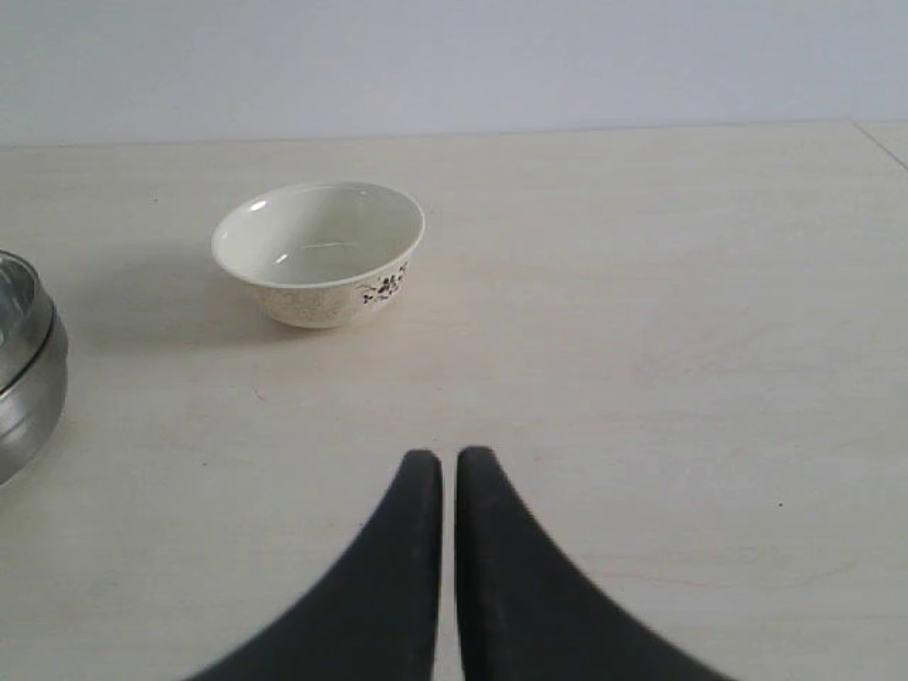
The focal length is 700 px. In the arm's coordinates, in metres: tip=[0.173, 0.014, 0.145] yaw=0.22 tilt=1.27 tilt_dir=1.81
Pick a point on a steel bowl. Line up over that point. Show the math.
Steel bowl: at (26, 308)
Going straight down, the gripper lands: below the picture
Offset right in the picture ≈ -0.201 m
Offset up in the picture ≈ 0.185 m
Picture right, in the arm's axes = (cos(yaw), sin(yaw)) = (cos(0.22), sin(0.22)) = (0.976, 0.218)
Picture up, in the arm's axes = (-sin(yaw), cos(yaw)) = (-0.218, 0.976)
Move = offset right × picture right + offset up × picture up = -0.201 × (0.976, 0.218) + 0.185 × (-0.218, 0.976) = (-0.237, 0.137) m
Target = tip + move = (0.173, 0.014) + (-0.237, 0.137) = (-0.064, 0.151) m
Distance to move = √((-0.237)² + 0.137²) = 0.274 m
Already lined up (within 0.02 m)? 0.274 ≥ 0.02, so no
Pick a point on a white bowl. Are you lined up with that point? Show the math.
White bowl: at (322, 251)
Going straight down, the gripper lands: below the picture
Offset right in the picture ≈ -0.092 m
Offset up in the picture ≈ 0.323 m
Picture right, in the arm's axes = (cos(yaw), sin(yaw)) = (cos(0.22), sin(0.22)) = (0.976, 0.218)
Picture up, in the arm's axes = (-sin(yaw), cos(yaw)) = (-0.218, 0.976)
Move = offset right × picture right + offset up × picture up = -0.092 × (0.976, 0.218) + 0.323 × (-0.218, 0.976) = (-0.160, 0.295) m
Target = tip + move = (0.173, 0.014) + (-0.160, 0.295) = (0.013, 0.309) m
Distance to move = √((-0.160)² + 0.295²) = 0.336 m
Lined up (within 0.02 m)? 0.336 ≥ 0.02, so no
